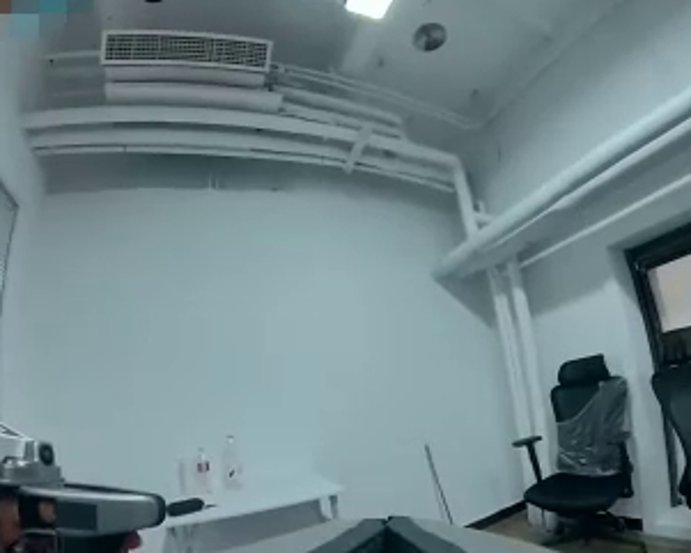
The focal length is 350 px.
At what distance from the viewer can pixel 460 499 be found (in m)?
2.116

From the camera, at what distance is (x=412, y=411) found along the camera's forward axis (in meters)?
2.270

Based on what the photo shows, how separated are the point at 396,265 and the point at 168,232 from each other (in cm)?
164.1

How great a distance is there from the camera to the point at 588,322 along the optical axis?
1.973 m

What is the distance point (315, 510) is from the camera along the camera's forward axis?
179.8 cm

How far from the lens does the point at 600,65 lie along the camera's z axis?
5.815 feet

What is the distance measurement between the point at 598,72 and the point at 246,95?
2178mm

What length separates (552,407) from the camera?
2.047 meters

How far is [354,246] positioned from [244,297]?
35.69 inches

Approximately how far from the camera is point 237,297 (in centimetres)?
220.5

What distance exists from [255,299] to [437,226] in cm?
171.4

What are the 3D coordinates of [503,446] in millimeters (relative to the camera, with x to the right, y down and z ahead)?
(1295, 1371, 2416)

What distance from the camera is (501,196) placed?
8.527 feet

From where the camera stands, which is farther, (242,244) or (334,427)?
(242,244)

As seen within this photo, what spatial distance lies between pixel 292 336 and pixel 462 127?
2.155 m

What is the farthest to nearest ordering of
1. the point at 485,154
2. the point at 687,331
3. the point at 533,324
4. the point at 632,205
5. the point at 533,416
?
the point at 485,154 → the point at 533,324 → the point at 533,416 → the point at 632,205 → the point at 687,331

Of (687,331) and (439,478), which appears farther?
(439,478)

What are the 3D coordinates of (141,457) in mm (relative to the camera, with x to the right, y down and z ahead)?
(-1176, 955, 1647)

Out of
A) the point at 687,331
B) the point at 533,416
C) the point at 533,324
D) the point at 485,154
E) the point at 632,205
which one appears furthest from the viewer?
the point at 485,154

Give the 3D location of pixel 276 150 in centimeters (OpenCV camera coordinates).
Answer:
(-46.4, -85.0, 233.9)

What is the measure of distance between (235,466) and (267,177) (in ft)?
6.586

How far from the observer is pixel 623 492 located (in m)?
1.261

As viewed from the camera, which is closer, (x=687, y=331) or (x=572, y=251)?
(x=687, y=331)
